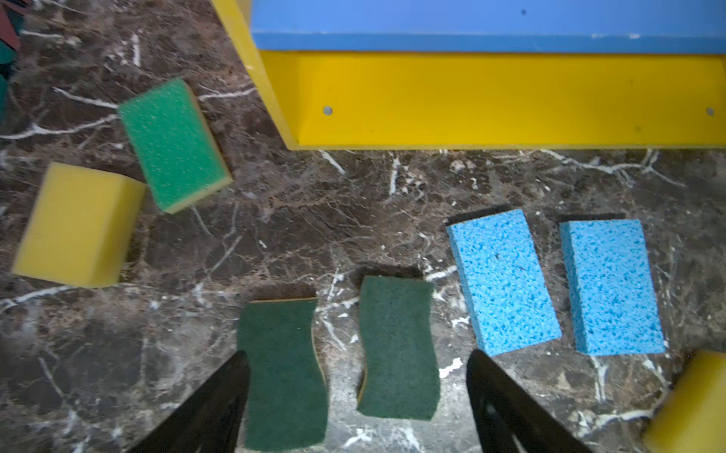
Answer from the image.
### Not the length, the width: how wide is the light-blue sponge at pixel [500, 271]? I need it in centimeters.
8.1

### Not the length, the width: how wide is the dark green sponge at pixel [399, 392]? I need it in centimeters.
6.2

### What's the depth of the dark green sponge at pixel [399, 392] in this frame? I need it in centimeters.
22.2

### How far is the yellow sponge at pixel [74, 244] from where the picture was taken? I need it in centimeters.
22.6

